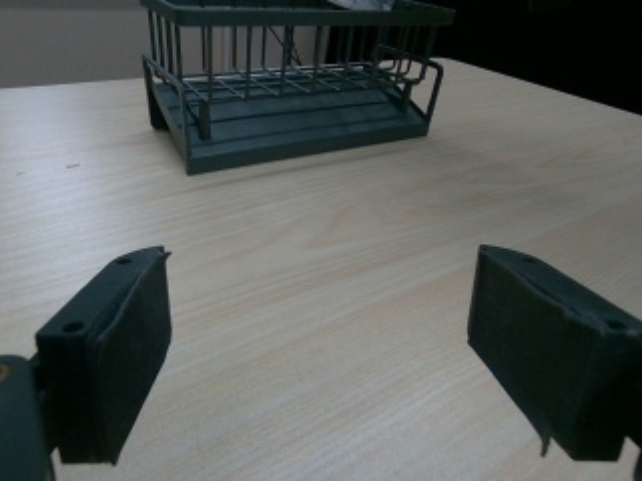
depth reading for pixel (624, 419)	2.8 inches
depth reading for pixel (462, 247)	10.4 inches
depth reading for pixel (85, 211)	9.7 inches
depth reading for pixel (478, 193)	13.0 inches
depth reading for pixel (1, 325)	6.7 inches
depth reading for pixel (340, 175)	12.8 inches
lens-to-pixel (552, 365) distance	3.0 inches
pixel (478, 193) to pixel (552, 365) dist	10.6 inches
